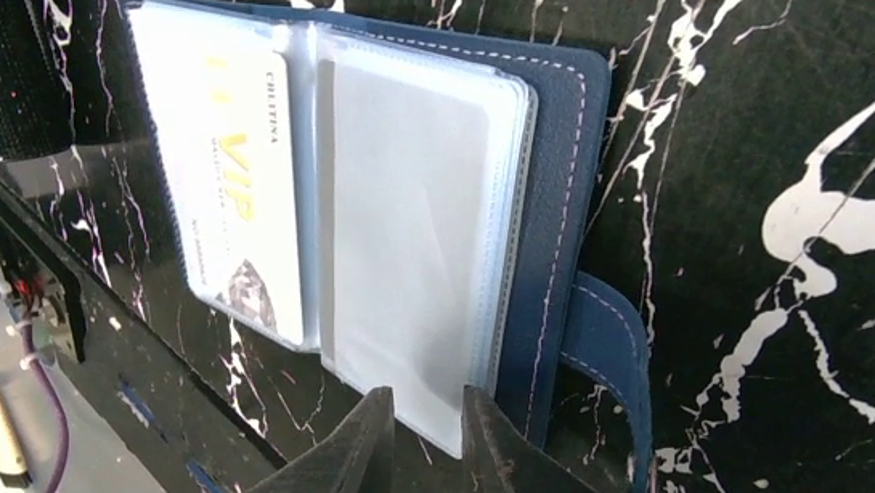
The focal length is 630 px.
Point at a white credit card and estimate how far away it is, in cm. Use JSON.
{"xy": [215, 81], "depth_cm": 16.5}
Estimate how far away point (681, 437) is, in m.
0.13
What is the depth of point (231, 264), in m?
0.20
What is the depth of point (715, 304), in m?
0.12
